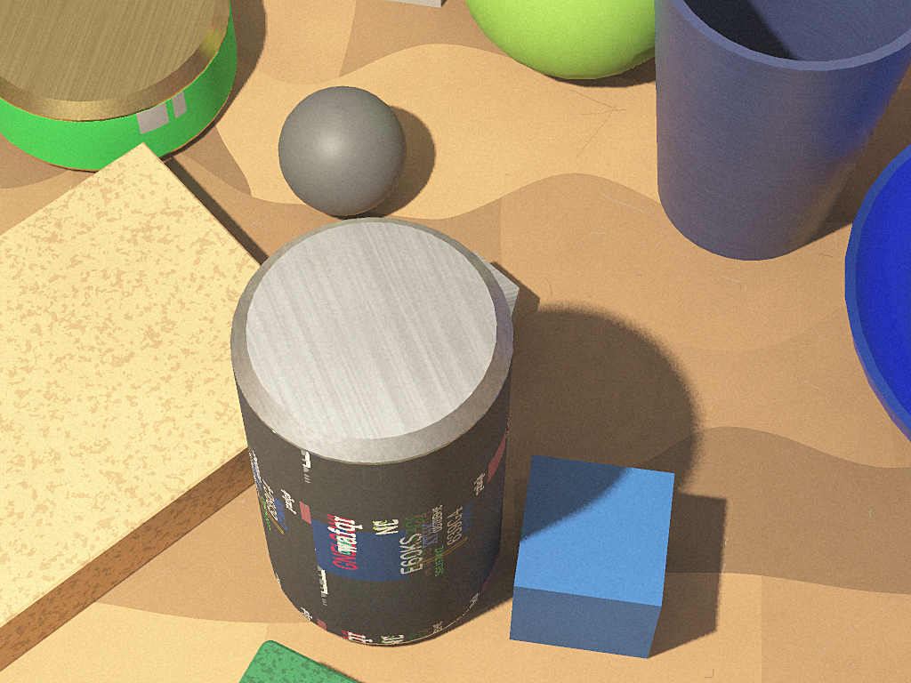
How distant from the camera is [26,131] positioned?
1.958 feet

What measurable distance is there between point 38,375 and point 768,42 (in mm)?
243

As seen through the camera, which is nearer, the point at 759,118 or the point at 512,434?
the point at 759,118

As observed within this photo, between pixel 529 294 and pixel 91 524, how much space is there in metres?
0.153

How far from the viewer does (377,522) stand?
1.502 ft

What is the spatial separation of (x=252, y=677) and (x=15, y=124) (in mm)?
205

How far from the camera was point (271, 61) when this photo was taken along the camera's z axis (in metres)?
0.634

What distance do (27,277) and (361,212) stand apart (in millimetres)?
107

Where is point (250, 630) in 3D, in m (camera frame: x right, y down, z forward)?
(-0.057, 0.081, 0.535)

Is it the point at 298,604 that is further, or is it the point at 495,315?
the point at 298,604

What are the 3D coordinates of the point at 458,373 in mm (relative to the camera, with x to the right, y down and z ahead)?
(1, 7, 437)

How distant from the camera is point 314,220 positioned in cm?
60.3

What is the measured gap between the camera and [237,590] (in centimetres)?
54.1

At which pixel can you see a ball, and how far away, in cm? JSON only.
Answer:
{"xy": [342, 150], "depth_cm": 57.2}

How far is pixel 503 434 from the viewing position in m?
0.467

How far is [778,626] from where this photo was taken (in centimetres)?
53.7

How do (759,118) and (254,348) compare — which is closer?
(254,348)

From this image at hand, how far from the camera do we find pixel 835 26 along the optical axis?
1.886ft
